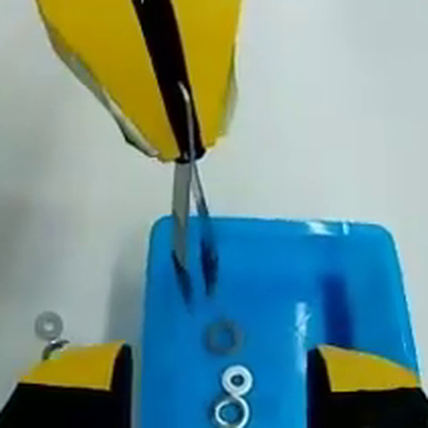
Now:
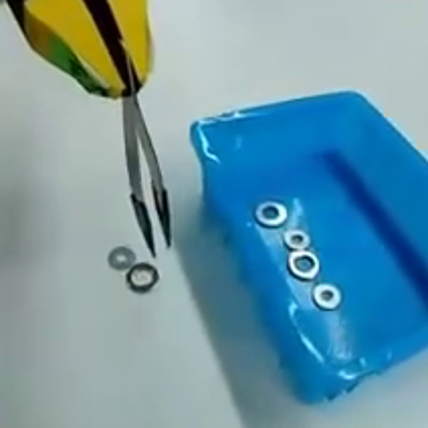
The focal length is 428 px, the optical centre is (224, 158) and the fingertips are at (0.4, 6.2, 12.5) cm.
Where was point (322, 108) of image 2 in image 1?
[335, 236]
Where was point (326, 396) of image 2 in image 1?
out of view
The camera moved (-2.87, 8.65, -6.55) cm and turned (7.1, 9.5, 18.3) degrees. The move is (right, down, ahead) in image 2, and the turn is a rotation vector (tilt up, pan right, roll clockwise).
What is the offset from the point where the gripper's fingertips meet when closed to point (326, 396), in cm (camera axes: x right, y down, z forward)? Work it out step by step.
In image 1: out of view, so can't triangulate
Estimated depth: about 17.4 cm
Right of the camera: about 4.8 cm
Down from the camera: about 11.1 cm
Offset = (right, down, depth) - fingertips = (4.8, 11.1, 17.4) - (0.4, 6.2, 12.5) = (4.4, 4.9, 4.9) cm
Between the fingers? no
